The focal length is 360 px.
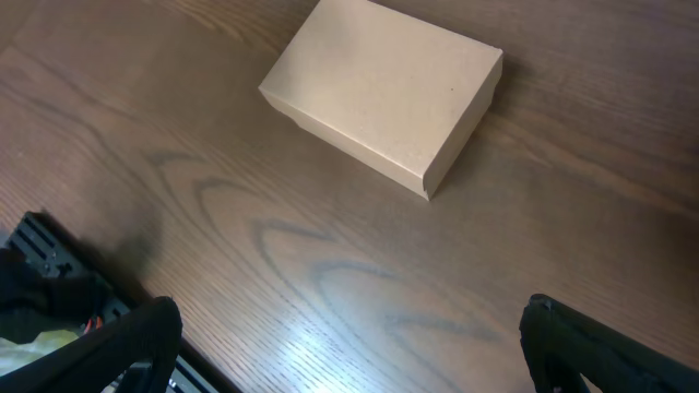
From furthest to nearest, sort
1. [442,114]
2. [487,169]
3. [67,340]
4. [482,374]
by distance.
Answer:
1. [67,340]
2. [487,169]
3. [482,374]
4. [442,114]

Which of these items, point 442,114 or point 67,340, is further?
point 67,340

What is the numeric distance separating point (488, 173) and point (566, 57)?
0.516 feet

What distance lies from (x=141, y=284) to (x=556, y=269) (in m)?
0.497

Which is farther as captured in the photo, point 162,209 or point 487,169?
point 162,209

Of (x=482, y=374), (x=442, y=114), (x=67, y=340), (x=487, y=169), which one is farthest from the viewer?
(x=67, y=340)

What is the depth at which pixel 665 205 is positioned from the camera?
1.081 ft

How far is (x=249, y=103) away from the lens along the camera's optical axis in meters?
0.494

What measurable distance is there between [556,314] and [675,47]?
0.441m

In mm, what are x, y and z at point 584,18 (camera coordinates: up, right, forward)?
(199, 268, 394)

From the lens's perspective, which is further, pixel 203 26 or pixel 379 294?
pixel 203 26

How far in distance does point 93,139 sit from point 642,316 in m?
0.743

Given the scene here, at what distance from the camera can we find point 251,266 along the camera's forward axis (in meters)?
0.432

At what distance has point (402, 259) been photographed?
0.385 metres

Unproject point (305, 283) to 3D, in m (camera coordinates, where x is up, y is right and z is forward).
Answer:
(-0.102, -0.047, 0.409)

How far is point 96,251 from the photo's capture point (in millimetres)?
506

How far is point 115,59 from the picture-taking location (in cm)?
59.5

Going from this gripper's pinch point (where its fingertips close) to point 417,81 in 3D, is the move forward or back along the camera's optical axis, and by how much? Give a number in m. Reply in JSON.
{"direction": "forward", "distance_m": 0.223}

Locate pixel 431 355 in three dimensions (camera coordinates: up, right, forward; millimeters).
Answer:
(-161, 86, 354)

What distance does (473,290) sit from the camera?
0.358 meters

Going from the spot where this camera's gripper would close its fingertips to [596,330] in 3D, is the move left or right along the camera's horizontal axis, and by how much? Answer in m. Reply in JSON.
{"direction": "right", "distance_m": 0.052}

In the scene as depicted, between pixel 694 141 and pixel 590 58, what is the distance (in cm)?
12.7

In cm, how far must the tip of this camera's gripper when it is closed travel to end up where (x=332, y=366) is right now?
32.0

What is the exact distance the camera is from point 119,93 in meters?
0.572

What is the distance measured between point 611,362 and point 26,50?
0.949 metres

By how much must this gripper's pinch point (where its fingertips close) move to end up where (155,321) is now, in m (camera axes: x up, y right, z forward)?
(0.004, -0.046, -0.010)

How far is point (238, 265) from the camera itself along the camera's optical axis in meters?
0.437
